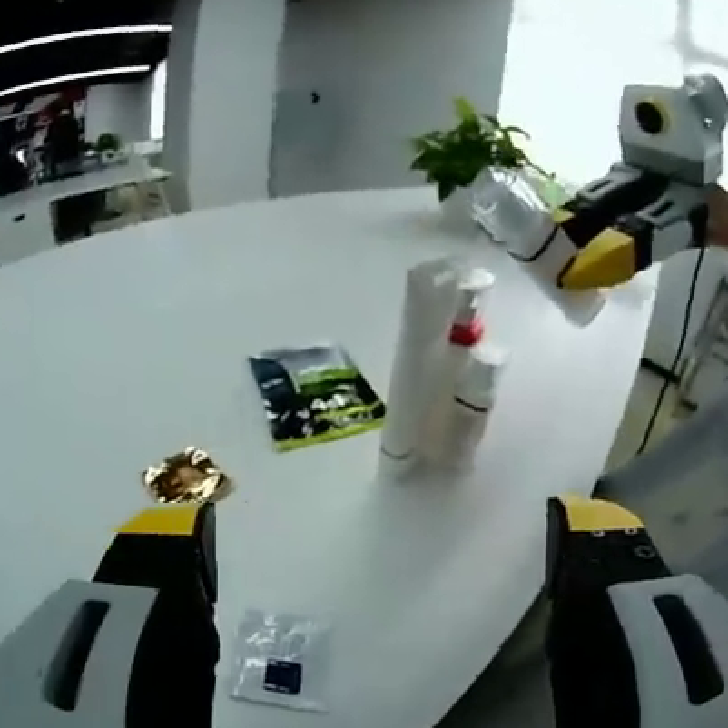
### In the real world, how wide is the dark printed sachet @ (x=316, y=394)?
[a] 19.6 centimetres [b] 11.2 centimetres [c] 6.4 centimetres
b

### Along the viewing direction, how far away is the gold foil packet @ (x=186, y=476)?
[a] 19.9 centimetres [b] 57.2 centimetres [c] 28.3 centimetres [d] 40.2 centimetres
c

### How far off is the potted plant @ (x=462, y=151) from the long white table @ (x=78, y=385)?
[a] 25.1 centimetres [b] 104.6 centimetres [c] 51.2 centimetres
b

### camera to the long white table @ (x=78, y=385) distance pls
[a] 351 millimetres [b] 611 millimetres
a

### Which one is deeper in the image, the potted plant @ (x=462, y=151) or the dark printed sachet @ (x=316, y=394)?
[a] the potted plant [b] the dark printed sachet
a

